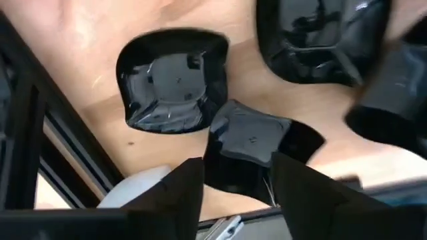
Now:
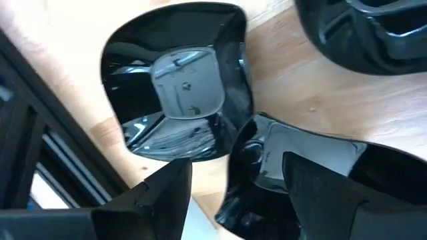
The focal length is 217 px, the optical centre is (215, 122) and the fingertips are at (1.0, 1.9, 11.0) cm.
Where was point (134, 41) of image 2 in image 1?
[143, 49]
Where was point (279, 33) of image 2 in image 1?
[244, 52]
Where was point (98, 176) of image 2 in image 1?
[94, 155]
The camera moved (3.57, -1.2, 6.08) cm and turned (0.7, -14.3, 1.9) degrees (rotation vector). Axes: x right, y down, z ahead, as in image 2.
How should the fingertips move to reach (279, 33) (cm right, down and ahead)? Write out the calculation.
Same point in image 1: (244, 52)
Lens distortion: small
Without the rotation = (244, 52) rotated by (-0.7, 14.3, -1.9) degrees = (299, 48)
Shift in x = 299 − 279 = 20 px
Pixels from centre = 299 − 215 = 84 px
Depth = (focal length × move right − pixels from centre × move ahead) ÷ shift = (217 × 3.57 − 84 × 6.08) ÷ 20 = (774.69 − 510.72) ÷ 20 = 263.97 ÷ 20 = 13.2 cm
Right of the camera = (x − centre x) × depth ÷ focal length = (279 − 215) × 13.2 ÷ 217 = 3.9 cm
Down from the camera = (y − centre y) × depth ÷ focal length = (33 − 122) × 13.2 ÷ 217 = -5.4 cm
Offset = (right, down, depth) − fingertips = (3.9, -5.4, 13.2) − (1.0, 1.9, 11.0) = (2.9, -7.3, 2.2) cm
Between the fingers? no
